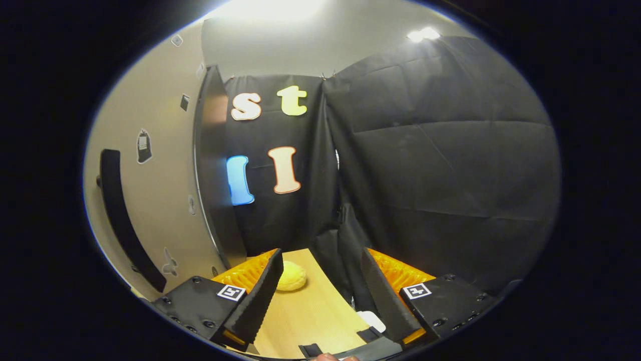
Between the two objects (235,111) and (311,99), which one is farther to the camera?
(311,99)

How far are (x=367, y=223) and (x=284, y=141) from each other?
69.4 centimetres

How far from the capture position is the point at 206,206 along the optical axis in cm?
29.5

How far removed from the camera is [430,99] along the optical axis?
423 millimetres

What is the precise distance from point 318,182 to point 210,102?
29.67 inches

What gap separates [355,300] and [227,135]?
1407 millimetres

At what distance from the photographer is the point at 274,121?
855mm

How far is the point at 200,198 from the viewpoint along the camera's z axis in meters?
0.286

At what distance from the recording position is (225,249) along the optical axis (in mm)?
340

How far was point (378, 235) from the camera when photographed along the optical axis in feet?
2.365

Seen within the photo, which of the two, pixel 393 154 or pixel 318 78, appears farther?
pixel 318 78

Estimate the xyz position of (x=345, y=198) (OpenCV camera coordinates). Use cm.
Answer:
(13.0, 9.2, 90.0)

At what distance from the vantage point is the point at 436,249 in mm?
465

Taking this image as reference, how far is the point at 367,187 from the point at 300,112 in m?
0.659

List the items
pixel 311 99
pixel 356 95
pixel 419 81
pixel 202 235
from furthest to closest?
pixel 311 99 > pixel 356 95 > pixel 419 81 > pixel 202 235

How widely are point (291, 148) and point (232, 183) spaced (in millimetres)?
410

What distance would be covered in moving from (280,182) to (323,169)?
0.262 meters

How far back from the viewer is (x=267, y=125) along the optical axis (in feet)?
2.749

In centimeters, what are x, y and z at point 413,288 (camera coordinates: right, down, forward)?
(5.2, 6.7, 6.2)

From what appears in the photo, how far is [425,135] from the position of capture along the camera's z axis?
1.575 feet

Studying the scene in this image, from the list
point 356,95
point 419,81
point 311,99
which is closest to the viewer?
point 419,81

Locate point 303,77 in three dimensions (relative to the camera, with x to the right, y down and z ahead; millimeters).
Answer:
(-134, -865, 908)

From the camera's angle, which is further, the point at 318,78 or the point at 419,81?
the point at 318,78
